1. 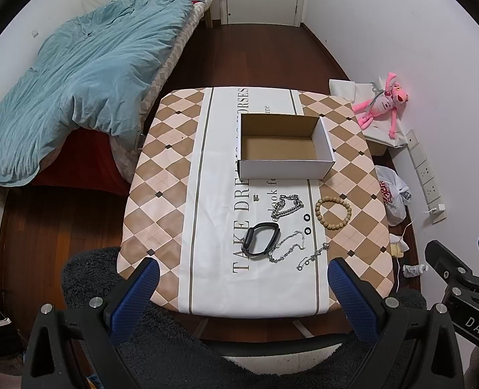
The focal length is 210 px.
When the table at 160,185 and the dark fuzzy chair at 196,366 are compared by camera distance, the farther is the table.
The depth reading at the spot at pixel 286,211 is 38.0 centimeters.
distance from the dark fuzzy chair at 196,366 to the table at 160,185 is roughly 34.7 centimeters
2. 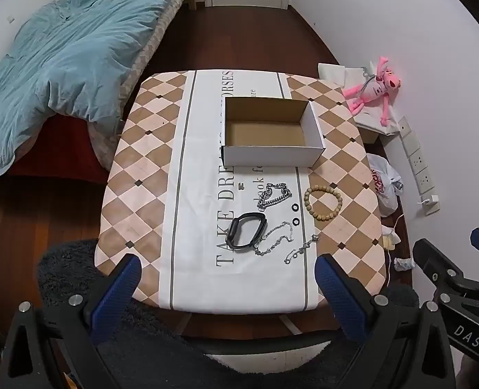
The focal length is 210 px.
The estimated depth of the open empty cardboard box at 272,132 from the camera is 43.2 centimeters.
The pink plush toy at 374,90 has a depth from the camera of 75.7 centimeters.
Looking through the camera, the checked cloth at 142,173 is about 38.3 centimeters away.
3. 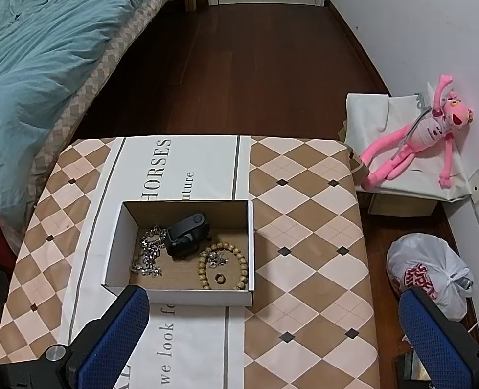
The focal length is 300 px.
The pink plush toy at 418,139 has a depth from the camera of 78.2 centimeters.
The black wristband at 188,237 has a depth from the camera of 39.5 centimeters.
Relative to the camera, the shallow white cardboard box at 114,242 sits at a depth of 35.7 centimeters.
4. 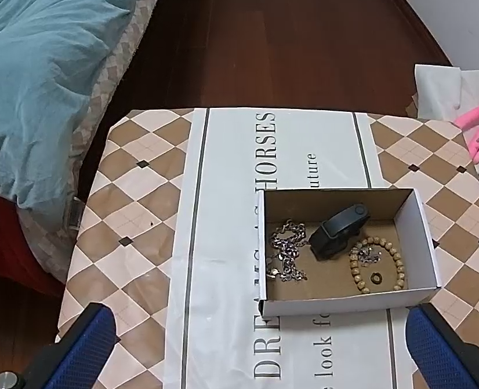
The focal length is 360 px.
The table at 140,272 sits 39.8 centimeters from the camera.
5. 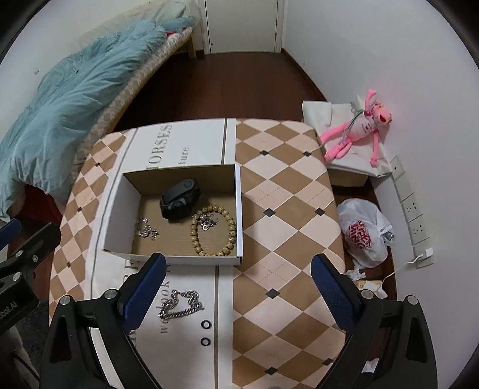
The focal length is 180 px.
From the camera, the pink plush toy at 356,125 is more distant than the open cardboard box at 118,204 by 38.4 centimeters.
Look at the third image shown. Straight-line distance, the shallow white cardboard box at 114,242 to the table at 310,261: 26.1 centimeters.
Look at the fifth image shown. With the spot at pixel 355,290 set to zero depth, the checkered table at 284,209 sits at 21.2 centimeters.
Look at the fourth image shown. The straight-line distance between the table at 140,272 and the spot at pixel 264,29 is 134.0 centimeters.
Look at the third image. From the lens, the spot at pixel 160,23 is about 193.0 centimeters away.
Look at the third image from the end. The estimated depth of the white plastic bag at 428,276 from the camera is 60.3 centimeters.
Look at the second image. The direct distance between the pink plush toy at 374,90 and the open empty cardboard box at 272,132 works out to 74.1 centimeters.
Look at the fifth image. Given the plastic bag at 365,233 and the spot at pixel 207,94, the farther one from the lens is the spot at pixel 207,94.
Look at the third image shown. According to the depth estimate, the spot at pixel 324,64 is 149.6 centimeters from the camera.
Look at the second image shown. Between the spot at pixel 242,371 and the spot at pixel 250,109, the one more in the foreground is the spot at pixel 242,371.
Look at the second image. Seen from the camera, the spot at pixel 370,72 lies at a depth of 80.5 centimeters.
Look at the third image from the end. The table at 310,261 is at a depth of 40.0 centimeters.
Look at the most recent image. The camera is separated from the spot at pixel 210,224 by 26.9 centimeters.
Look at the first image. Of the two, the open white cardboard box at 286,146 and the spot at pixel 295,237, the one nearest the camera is the spot at pixel 295,237.
